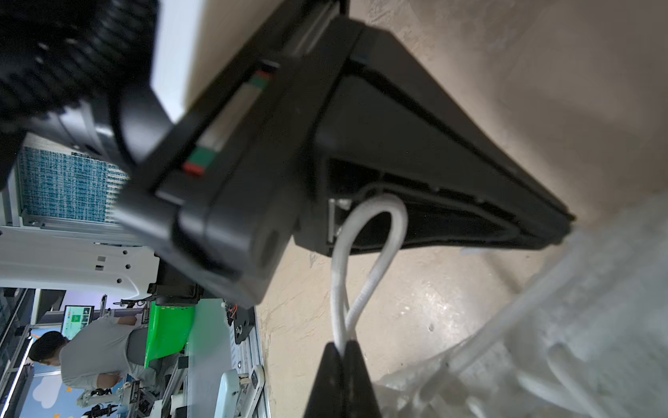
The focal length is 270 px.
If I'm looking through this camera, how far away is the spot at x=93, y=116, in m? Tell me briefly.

Along the camera's viewing axis, the spot at x=93, y=116 is 0.082 metres out.

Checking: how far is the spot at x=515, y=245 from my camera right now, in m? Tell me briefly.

The spot at x=515, y=245 appears at a camera distance of 0.088 metres.

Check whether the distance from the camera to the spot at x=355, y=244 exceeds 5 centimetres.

yes

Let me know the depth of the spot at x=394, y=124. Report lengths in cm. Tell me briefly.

Relative to the camera, the spot at x=394, y=124 sits at a depth of 6.6 centimetres.

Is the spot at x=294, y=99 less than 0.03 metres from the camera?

no

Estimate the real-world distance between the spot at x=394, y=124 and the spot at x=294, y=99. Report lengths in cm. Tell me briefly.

The distance separating the spot at x=394, y=124 and the spot at x=294, y=99 is roughly 2.4 centimetres.

